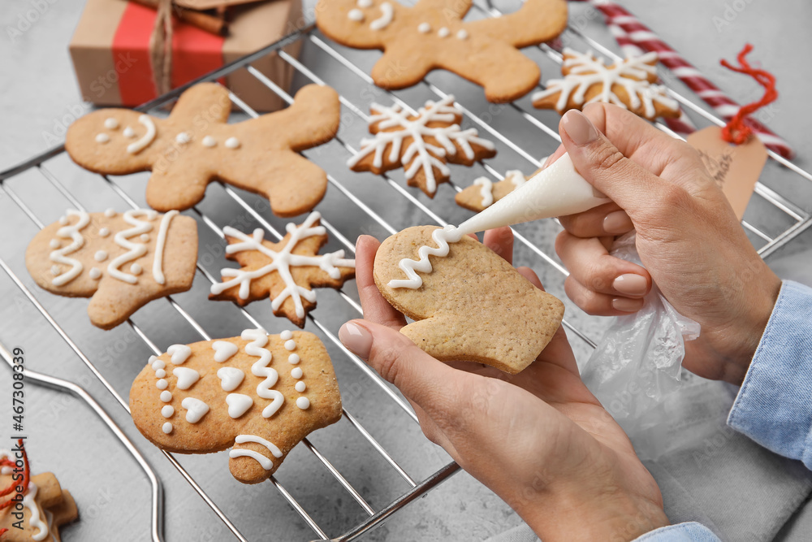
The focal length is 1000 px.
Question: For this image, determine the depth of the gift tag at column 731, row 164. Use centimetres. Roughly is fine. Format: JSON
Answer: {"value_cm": 47}

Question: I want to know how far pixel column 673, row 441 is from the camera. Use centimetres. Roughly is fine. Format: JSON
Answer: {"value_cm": 43}

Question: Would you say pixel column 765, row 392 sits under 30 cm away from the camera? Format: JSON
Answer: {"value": false}

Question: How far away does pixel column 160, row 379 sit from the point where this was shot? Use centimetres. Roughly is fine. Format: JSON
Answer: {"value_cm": 40}

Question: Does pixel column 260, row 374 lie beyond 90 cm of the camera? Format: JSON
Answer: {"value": false}

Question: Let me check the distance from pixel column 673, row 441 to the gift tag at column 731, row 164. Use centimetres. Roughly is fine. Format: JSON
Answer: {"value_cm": 13}

